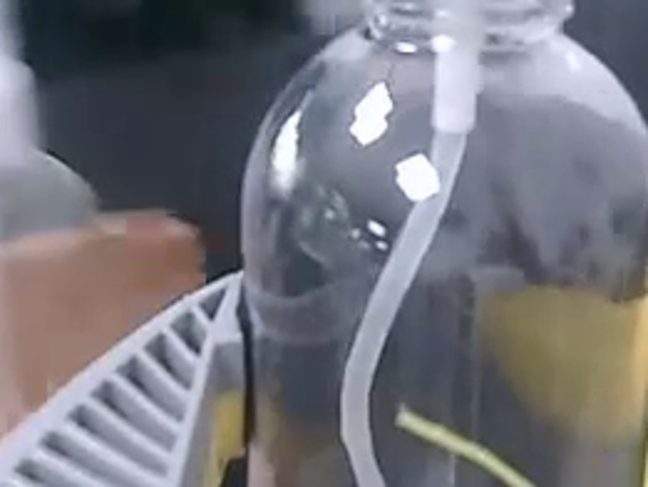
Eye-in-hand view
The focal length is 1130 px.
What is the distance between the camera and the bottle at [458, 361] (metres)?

0.106 metres

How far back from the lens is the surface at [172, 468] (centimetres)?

10.1 centimetres

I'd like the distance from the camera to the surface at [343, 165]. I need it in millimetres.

106 millimetres

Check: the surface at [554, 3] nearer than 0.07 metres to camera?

Nope

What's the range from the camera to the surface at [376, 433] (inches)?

4.4 inches

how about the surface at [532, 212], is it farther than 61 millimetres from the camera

Yep

